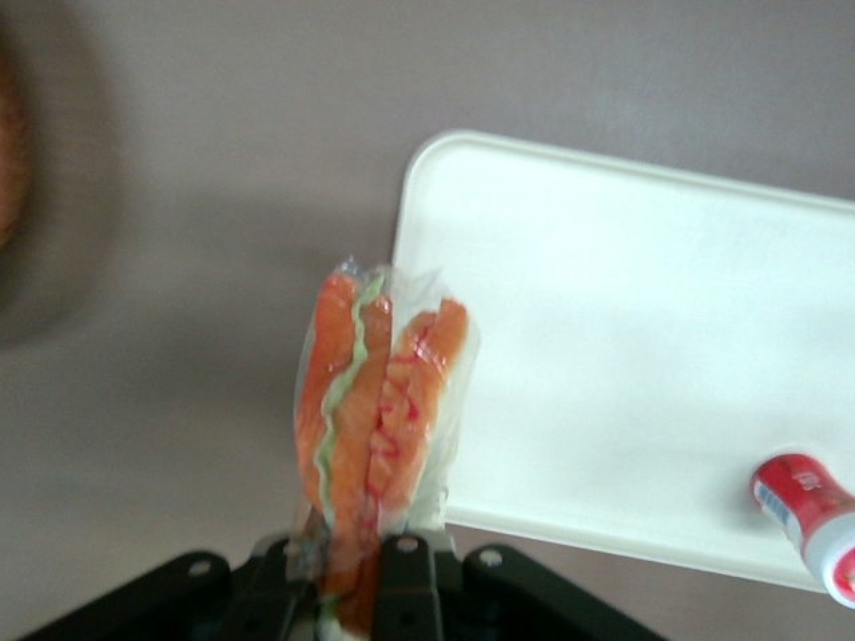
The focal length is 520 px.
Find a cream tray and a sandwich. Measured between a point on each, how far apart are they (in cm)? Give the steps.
Cream tray: pixel (629, 349), depth: about 34.2 cm
Sandwich: pixel (381, 402), depth: about 14.8 cm
Difference across the image: about 14.6 cm
Depth difference = 34.2 - 14.8 = 19.4 cm
Distance = sqrt(difference across the image^2 + depth difference^2) = sqrt(14.6^2 + 19.4^2) = 24.3 cm
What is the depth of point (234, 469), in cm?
39.4
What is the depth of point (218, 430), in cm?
38.5
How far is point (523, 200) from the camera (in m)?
0.318
